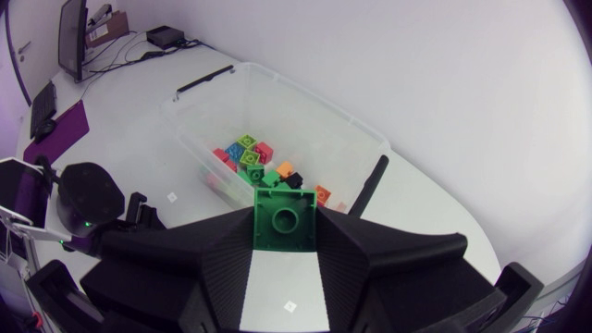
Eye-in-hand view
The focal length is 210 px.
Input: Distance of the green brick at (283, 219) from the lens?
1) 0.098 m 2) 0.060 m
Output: 1)
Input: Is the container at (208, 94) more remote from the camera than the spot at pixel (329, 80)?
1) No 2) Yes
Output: 1)
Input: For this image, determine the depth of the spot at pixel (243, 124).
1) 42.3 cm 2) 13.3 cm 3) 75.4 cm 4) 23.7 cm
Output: 1)
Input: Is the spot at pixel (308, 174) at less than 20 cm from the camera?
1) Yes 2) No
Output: 2)
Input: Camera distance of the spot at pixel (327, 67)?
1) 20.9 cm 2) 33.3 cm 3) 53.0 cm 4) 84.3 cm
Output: 3)
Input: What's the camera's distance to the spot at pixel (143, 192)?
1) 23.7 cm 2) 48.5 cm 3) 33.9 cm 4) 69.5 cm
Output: 3)
